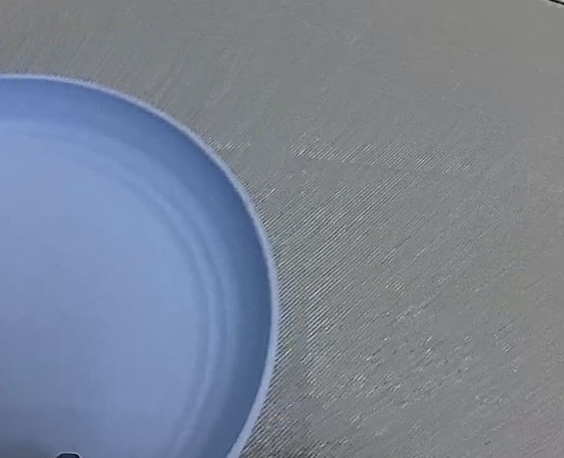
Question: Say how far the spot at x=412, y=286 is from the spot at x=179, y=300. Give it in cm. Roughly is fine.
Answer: 9cm

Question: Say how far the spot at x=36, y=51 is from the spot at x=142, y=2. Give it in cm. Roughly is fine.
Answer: 7cm

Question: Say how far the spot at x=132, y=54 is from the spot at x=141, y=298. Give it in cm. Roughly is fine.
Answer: 14cm

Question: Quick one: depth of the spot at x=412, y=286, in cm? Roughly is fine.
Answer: 23cm

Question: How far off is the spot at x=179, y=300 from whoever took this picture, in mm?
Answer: 197mm

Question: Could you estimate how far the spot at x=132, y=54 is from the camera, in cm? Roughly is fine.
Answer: 28cm

